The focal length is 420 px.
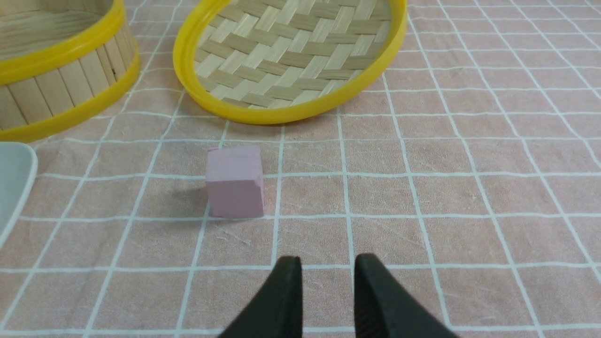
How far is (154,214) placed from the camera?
286 millimetres

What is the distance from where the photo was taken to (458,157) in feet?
1.079

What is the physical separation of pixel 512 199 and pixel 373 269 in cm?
23.0

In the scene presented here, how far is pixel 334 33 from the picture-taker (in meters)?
0.414

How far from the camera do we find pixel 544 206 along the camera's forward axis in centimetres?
29.1

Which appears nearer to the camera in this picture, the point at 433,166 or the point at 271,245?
the point at 271,245

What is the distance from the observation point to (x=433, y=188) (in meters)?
0.304

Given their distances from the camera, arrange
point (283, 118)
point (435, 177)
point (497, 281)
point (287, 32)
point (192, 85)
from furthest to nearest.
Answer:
point (287, 32), point (192, 85), point (283, 118), point (435, 177), point (497, 281)

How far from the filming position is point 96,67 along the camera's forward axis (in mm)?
361

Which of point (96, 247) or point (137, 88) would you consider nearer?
point (96, 247)

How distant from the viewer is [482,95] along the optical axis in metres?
0.396

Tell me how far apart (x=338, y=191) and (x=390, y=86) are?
0.154 meters

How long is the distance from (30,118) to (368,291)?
346 mm

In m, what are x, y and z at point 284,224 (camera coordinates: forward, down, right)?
(0.279, 0.031, -0.016)

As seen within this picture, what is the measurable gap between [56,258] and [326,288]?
0.543 ft

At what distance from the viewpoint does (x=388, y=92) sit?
399mm

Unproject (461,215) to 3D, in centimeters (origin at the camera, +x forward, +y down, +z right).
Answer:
(28.5, 2.6, 10.2)

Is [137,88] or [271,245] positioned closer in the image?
[271,245]

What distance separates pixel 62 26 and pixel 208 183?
0.320m

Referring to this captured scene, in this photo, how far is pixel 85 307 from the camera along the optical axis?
236mm

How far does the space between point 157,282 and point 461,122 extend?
26.8cm

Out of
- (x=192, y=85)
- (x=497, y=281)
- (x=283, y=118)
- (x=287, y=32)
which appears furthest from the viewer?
(x=287, y=32)

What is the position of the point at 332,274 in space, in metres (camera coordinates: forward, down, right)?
(0.250, 0.058, 0.014)
